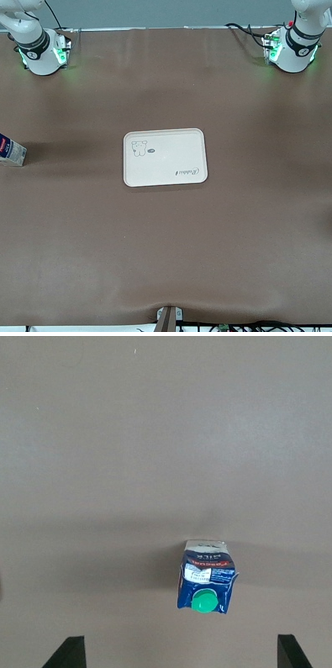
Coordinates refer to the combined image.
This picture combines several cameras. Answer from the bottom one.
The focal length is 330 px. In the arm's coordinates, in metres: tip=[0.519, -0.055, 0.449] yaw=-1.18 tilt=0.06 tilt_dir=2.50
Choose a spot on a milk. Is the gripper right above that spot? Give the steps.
Milk: pixel (205, 581)
Going straight down, the gripper lands at: (206, 519)
Gap right in the picture ≈ 0.004 m
Gap up in the picture ≈ -0.054 m
Picture right, in the arm's axes = (cos(yaw), sin(yaw)) = (cos(-1.18), sin(-1.18)) = (0.381, -0.925)
Picture up, in the arm's axes = (-sin(yaw), cos(yaw)) = (0.925, 0.381)
Move = gap right · picture right + gap up · picture up = 0.004 · (0.381, -0.925) + (-0.054) · (0.925, 0.381) = (-0.048, -0.024) m
New position = tip + move = (0.519, -0.055) + (-0.048, -0.024) = (0.471, -0.079) m
Length of the move = √((-0.048)² + (-0.024)²) = 0.054 m
Lined up (within 0.02 m)? 0.054 ≥ 0.02, so no
